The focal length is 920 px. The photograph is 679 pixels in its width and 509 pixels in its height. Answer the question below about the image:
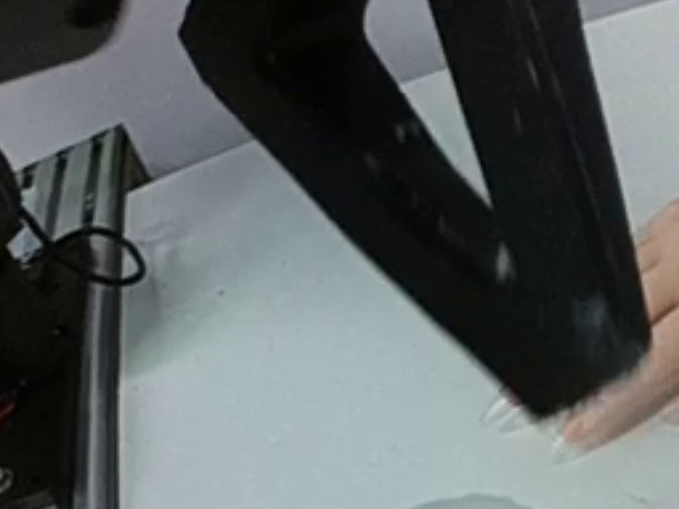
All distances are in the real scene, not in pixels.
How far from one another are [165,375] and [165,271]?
0.084 metres

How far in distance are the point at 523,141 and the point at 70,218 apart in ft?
1.672

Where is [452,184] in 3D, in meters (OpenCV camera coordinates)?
(0.013, -0.008, 0.109)

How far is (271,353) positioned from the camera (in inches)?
17.19

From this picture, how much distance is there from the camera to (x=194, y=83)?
60.0 centimetres

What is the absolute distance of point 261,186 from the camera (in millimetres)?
548

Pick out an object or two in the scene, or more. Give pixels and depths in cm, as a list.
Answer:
- nails (566, 449): 33.9 cm

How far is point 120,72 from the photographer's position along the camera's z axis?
0.589m

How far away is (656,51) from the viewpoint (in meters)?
0.530

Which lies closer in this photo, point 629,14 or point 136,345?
point 136,345

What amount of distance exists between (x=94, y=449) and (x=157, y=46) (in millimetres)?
277

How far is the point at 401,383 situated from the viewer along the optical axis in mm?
394

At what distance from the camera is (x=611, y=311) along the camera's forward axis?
0.086 metres

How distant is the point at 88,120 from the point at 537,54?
1.838ft

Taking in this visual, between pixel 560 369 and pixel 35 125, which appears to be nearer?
pixel 560 369

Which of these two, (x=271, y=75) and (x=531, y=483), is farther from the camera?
(x=531, y=483)

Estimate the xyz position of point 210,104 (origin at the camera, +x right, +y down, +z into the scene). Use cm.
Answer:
(-8.8, -10.1, 61.1)

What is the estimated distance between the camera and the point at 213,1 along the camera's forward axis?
0.125 m
